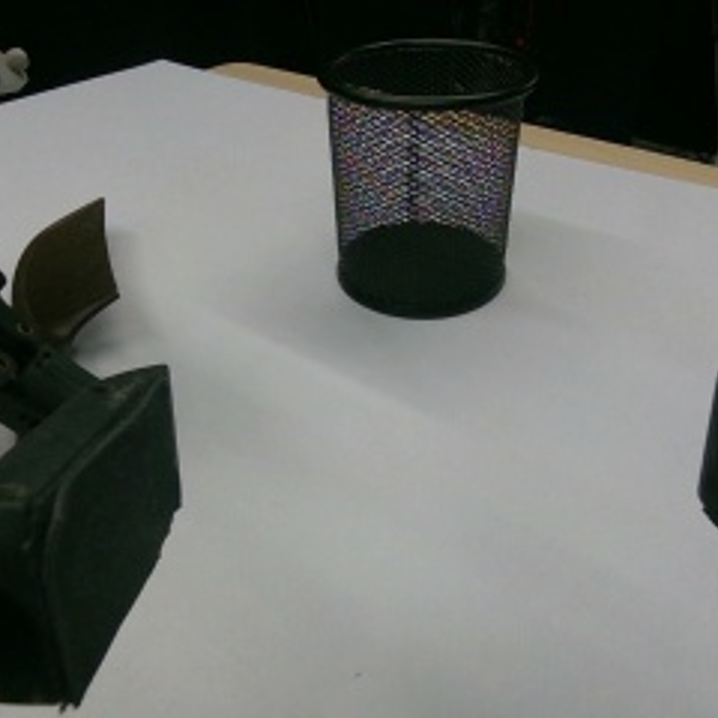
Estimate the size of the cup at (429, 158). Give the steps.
True size: about 12.5 cm
Endpoints: (429, 40), (429, 315)
Apparent size = 315 - 40 = 275 px
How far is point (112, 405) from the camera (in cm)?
7.9
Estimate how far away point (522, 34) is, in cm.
190.0
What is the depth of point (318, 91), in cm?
61.7
